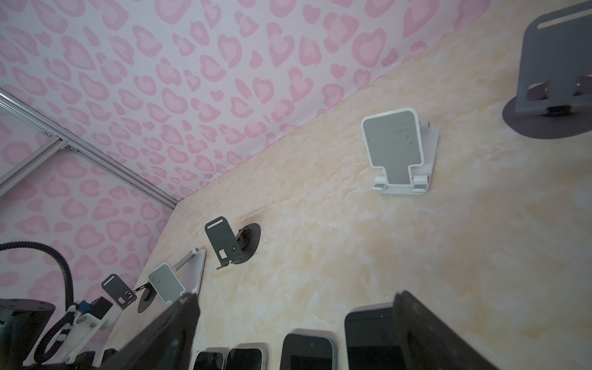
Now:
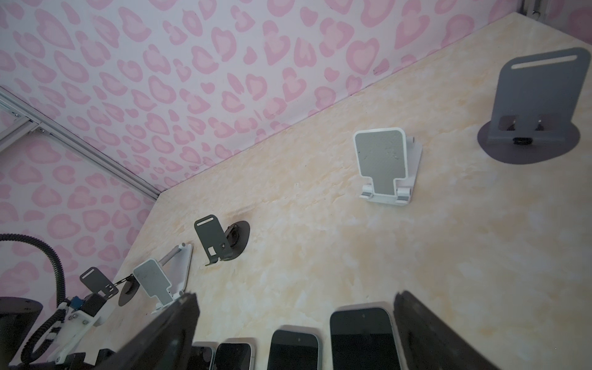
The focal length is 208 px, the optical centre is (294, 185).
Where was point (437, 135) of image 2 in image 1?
[455, 118]
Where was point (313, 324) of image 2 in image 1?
[327, 327]
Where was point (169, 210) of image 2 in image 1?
[185, 217]
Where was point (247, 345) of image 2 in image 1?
[258, 350]
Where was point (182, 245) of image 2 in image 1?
[196, 250]
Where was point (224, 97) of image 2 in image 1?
[233, 103]
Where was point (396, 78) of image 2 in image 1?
[407, 66]
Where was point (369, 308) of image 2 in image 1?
[387, 308]
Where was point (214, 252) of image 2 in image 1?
[225, 255]
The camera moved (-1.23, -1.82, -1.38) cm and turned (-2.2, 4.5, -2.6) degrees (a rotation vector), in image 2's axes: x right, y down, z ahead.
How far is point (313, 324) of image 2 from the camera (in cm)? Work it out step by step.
In image 1: (327, 327)
Lens distortion: small, but non-square pixels can throw off triangulation
Depth by eye ≈ 26.8 cm
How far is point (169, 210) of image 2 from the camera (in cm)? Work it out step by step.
In image 1: (185, 217)
Lens distortion: small
With the camera's turn undone = (185, 217) rotated by (2.2, -4.5, 2.6) degrees = (163, 205)
Disparity in x = 163 - 169 = -6 px, too small to triangulate
Depth by eye ≈ 70.1 cm
